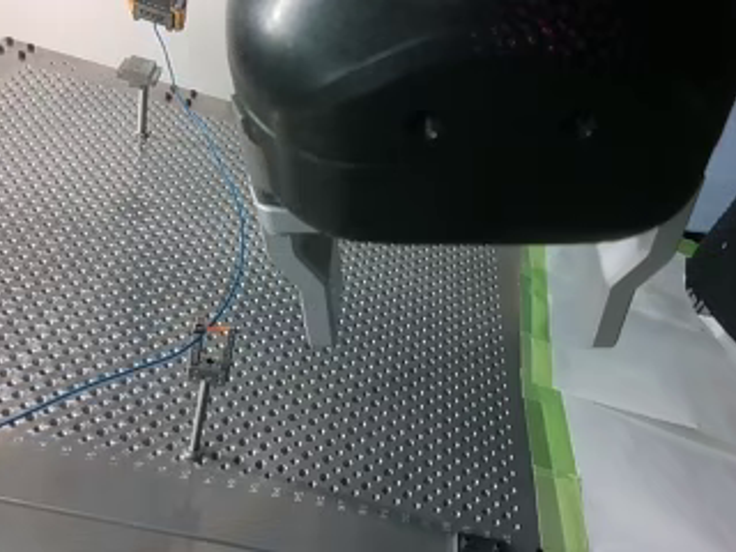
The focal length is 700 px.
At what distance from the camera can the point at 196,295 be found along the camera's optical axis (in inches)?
30.80

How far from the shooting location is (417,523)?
0.633 meters

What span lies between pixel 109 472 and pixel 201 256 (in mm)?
300

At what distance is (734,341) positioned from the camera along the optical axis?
1009mm

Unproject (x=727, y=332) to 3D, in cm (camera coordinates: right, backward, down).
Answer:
(54.2, -102.7, 8.5)

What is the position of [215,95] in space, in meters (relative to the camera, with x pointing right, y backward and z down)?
(-0.237, -1.117, -0.281)

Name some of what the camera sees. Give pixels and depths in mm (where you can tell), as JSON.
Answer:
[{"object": "cable", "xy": [242, 231]}, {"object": "post", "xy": [208, 350], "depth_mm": 545}]

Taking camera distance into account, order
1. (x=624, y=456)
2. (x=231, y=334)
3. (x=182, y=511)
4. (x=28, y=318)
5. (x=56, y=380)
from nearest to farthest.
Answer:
(x=231, y=334), (x=182, y=511), (x=56, y=380), (x=28, y=318), (x=624, y=456)

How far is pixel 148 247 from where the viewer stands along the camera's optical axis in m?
0.821

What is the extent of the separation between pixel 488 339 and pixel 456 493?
9.20 inches

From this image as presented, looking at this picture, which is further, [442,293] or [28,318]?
[442,293]

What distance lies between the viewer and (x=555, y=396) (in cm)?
80.2

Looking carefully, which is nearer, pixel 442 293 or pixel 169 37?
pixel 442 293

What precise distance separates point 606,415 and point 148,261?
21.86 inches

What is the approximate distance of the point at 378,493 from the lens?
64.7 centimetres

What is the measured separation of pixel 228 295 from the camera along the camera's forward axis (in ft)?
2.605

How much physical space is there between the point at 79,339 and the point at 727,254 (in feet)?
2.987

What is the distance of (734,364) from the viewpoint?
3.111ft
